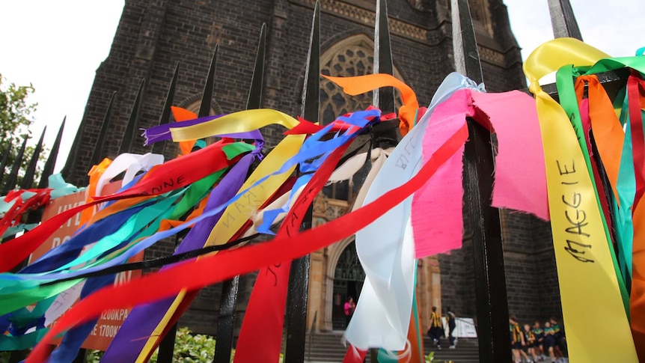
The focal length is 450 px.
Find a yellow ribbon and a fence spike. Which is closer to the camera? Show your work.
Yellow ribbon: pixel (234, 123), depth ≈ 82.8 cm
Fence spike: pixel (167, 109), depth ≈ 112.9 cm
Comparison: 82.8 < 112.9
Closer to the camera: yellow ribbon
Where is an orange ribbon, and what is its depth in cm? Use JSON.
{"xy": [378, 83], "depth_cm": 71.8}
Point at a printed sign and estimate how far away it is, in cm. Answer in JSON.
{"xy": [74, 292], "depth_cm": 101.5}
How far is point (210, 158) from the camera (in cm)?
90.4
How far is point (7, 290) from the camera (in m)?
0.61
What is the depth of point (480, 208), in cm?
58.9
